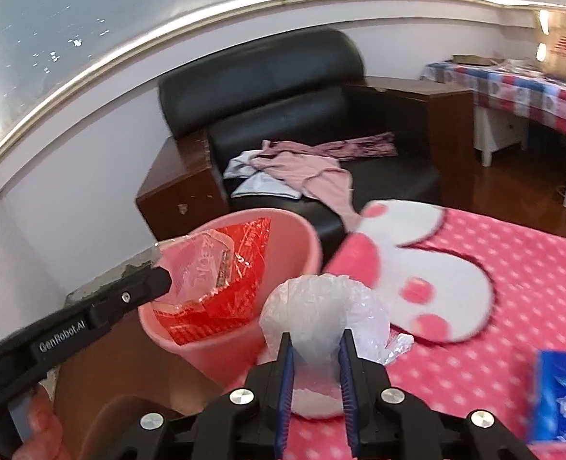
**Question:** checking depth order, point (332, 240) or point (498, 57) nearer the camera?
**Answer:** Point (332, 240) is nearer.

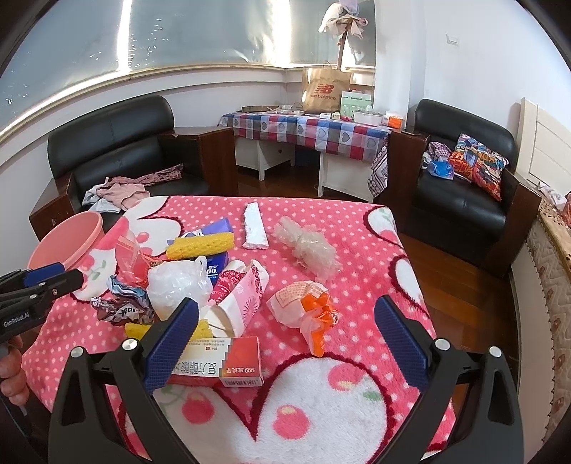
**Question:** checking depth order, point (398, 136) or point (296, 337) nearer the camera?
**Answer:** Point (296, 337) is nearer.

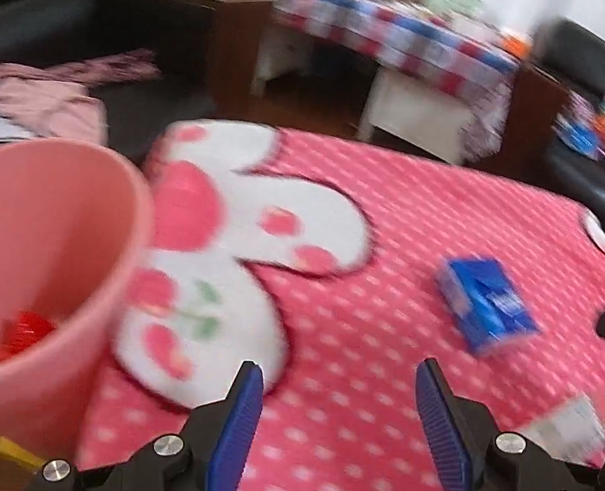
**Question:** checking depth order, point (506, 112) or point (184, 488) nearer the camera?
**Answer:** Point (184, 488) is nearer.

